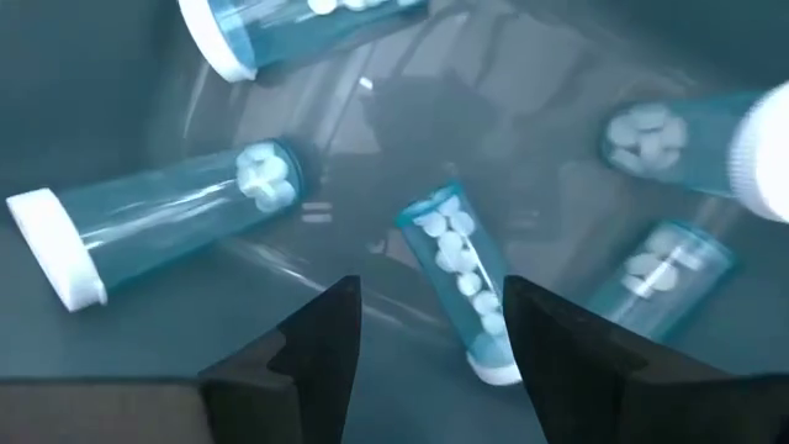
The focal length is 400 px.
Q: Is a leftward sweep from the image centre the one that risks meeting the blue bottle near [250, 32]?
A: Yes
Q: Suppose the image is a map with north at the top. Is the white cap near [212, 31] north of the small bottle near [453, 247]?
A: Yes
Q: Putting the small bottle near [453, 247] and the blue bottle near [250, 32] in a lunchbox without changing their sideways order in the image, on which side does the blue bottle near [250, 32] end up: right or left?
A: Left
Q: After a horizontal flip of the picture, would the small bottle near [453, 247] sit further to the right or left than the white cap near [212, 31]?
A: Left
